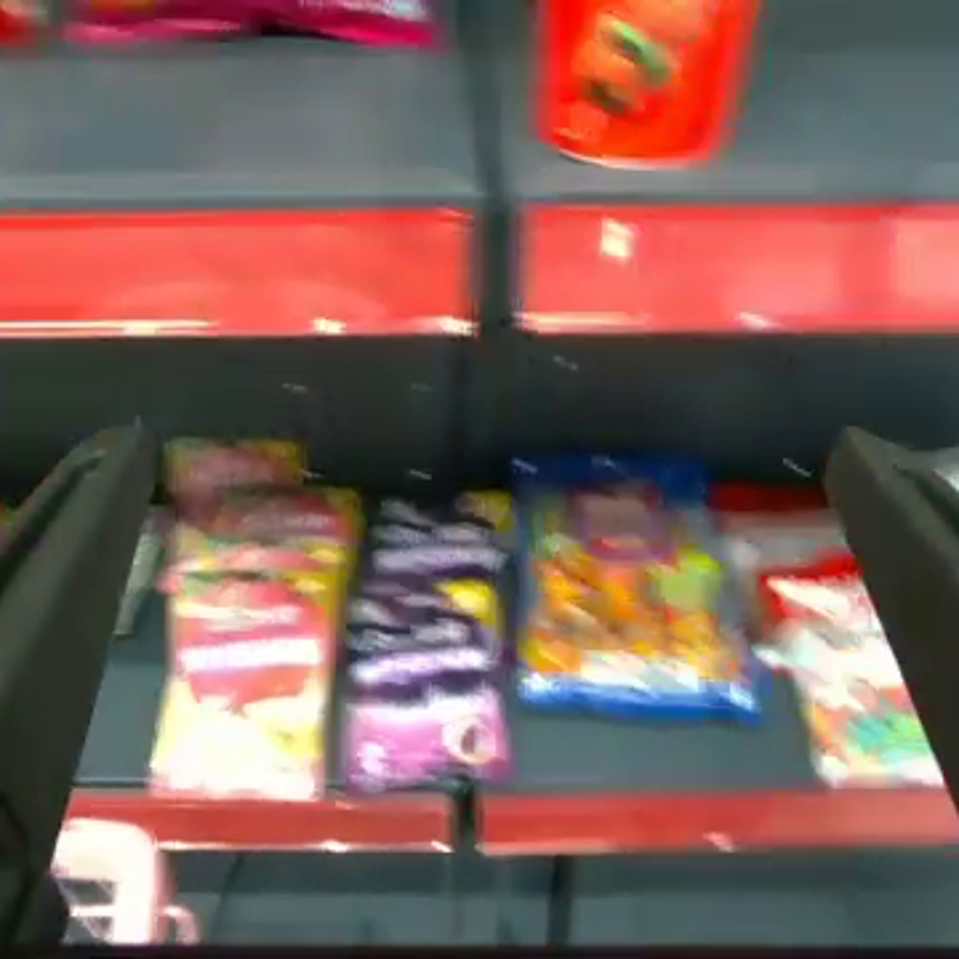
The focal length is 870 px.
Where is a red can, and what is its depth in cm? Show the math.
Pixel: (648, 75)
Endpoints: (547, 82), (739, 82)
Size in the image = 739 - 547 = 192 px
Real size: about 6.3 cm
Distance from the camera = focal length * real size / size in the image = 870 * 6.3 / 192 = 28.5 cm
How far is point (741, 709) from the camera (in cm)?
58.2
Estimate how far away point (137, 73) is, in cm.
36.9
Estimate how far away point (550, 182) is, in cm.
28.3
